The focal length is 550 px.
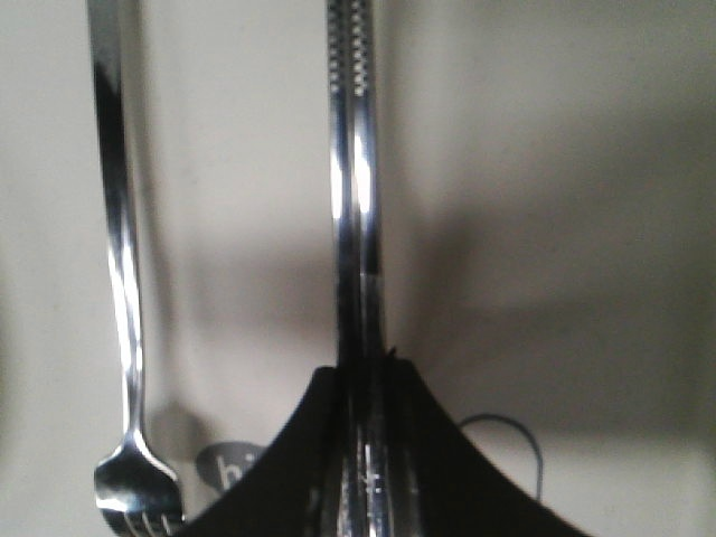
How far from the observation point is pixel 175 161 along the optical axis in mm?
131

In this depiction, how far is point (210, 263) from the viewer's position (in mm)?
135

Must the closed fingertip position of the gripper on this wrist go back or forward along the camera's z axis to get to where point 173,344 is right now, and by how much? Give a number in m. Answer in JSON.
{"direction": "forward", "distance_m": 0.026}

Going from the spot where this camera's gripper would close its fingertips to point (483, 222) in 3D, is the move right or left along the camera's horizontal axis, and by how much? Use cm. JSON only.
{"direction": "right", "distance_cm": 2.5}

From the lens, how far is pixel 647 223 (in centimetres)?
11.4

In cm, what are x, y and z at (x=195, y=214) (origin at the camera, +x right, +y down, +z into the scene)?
(-3.8, -1.0, 13.3)

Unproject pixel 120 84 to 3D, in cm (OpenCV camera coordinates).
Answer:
(-5.3, -3.9, 12.6)

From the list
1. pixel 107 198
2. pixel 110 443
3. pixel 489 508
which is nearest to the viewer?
pixel 489 508

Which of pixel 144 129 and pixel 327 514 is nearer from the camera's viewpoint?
pixel 327 514

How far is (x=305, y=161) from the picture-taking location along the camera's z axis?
4.91 inches

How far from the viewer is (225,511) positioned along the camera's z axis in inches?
2.63

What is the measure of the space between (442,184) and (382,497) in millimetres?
65

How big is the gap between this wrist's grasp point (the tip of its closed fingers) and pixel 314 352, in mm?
24

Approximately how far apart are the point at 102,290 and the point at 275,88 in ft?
0.226

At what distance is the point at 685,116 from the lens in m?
0.108

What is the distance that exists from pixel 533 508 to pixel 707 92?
0.087 metres

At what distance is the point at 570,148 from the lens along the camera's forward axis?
0.373 feet

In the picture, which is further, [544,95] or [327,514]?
[544,95]

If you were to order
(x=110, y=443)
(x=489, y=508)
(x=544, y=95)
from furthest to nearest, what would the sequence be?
(x=110, y=443), (x=544, y=95), (x=489, y=508)

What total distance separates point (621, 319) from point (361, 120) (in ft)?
0.229

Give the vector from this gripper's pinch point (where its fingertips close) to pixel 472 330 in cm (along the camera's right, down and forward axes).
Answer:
(2.4, -1.5, 1.0)

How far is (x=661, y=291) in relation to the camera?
117 mm

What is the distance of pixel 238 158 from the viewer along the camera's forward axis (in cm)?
12.8

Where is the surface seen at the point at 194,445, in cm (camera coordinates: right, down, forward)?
(-4.3, 5.1, 14.9)

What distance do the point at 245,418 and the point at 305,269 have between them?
4.5 cm

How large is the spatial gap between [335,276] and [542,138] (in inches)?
2.03

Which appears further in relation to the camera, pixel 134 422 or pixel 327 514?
pixel 134 422
